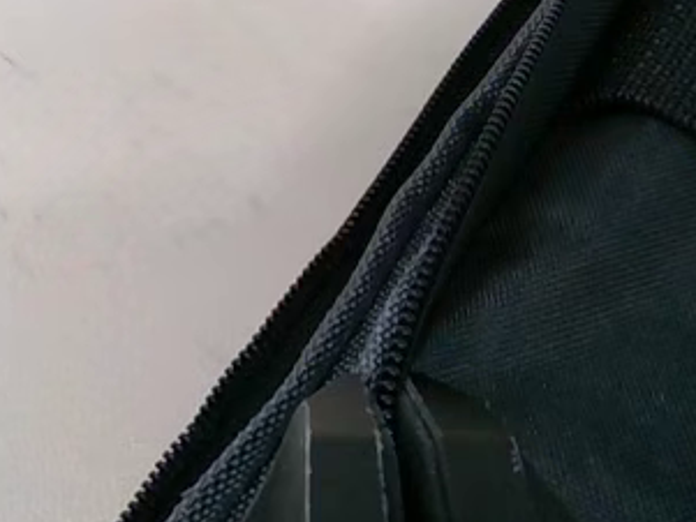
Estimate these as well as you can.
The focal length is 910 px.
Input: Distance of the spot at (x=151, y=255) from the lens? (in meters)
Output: Estimated at 0.138 m.
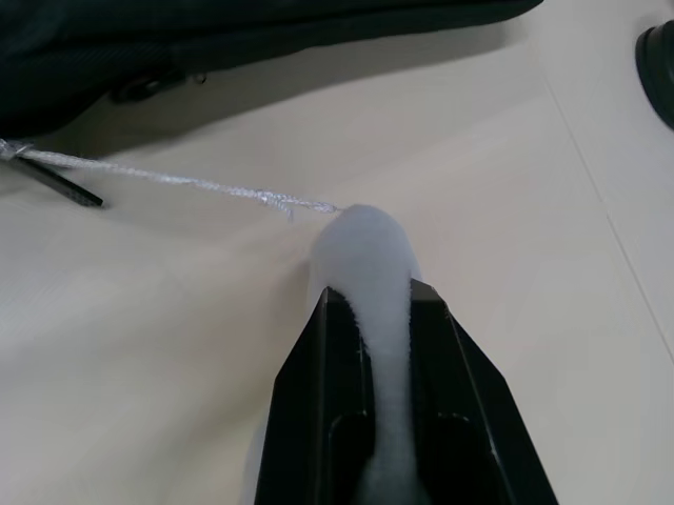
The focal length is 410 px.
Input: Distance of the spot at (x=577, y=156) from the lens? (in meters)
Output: Estimated at 0.227 m.
